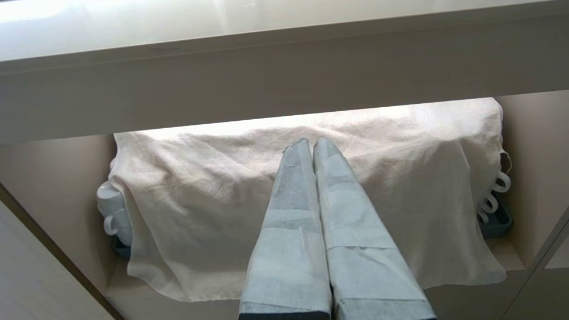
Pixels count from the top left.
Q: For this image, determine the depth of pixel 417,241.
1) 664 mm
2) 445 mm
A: 1)
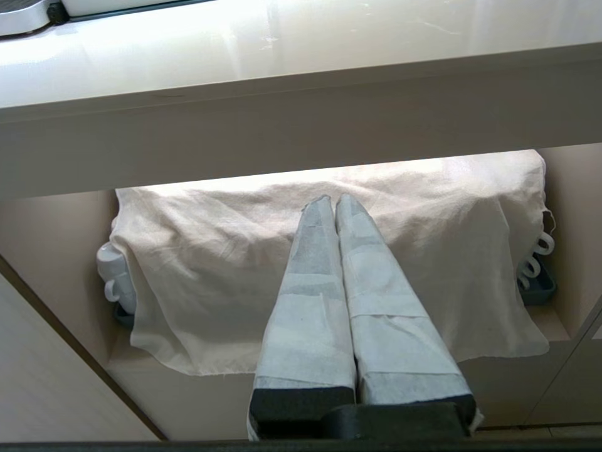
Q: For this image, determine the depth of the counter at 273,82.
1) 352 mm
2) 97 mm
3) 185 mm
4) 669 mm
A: 1)
